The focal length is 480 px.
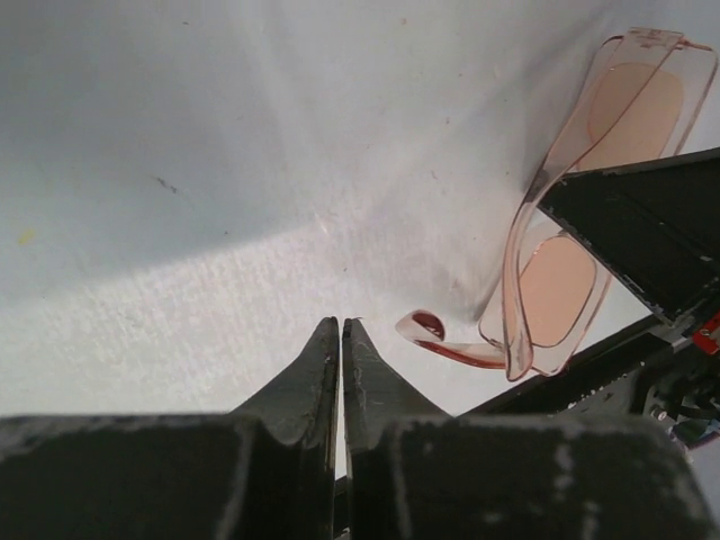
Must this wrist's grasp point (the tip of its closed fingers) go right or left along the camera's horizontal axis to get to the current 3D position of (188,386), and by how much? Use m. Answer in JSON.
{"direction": "left", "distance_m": 0.060}

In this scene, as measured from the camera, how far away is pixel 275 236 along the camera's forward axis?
17.6 centimetres

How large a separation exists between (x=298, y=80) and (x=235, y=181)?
39mm

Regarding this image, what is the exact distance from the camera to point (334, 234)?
18.7cm

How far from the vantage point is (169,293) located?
0.166 metres

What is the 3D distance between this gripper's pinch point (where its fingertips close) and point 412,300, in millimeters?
77

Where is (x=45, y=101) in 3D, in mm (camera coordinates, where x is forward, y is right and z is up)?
(128, -86, 46)

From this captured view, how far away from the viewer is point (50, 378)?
6.23 inches

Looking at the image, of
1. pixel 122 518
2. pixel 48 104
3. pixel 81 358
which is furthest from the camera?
pixel 81 358

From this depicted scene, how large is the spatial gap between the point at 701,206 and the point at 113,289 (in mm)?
203

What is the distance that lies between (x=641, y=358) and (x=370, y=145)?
0.273 metres

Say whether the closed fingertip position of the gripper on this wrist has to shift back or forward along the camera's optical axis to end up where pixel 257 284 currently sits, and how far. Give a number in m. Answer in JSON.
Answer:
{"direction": "forward", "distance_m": 0.031}

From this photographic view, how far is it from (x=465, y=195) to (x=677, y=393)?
28.3 cm

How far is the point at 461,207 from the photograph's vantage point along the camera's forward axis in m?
0.211

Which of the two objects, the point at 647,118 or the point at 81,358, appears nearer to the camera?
the point at 81,358

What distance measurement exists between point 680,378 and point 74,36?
0.419m

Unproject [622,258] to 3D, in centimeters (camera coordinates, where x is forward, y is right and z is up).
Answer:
(18.8, 10.1, 0.5)

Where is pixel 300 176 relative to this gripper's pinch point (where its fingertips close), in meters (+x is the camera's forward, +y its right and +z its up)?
(0.022, -0.015, 0.052)

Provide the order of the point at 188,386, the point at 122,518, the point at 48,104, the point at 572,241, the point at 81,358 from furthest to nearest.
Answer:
the point at 572,241 → the point at 188,386 → the point at 81,358 → the point at 48,104 → the point at 122,518

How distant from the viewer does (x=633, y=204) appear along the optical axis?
0.186m

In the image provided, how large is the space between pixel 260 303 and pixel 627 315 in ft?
0.804

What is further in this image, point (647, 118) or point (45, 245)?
point (647, 118)

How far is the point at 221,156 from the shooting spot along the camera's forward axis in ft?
0.510

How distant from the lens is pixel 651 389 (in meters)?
0.351

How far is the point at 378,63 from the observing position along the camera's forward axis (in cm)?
16.8

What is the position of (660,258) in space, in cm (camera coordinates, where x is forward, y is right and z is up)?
(17.9, 11.0, 0.4)

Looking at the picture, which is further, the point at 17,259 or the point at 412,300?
the point at 412,300
